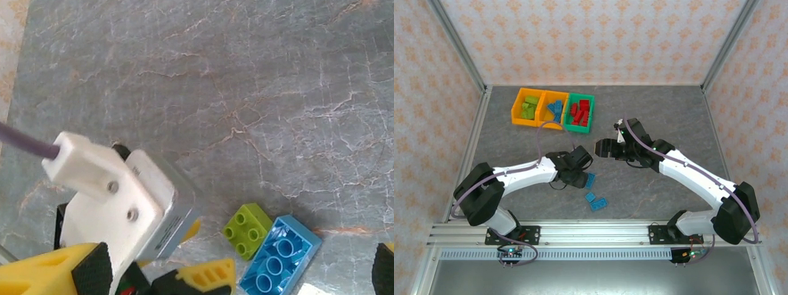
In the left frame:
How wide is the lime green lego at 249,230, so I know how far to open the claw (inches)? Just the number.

1.5

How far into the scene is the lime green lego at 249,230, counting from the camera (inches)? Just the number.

10.6

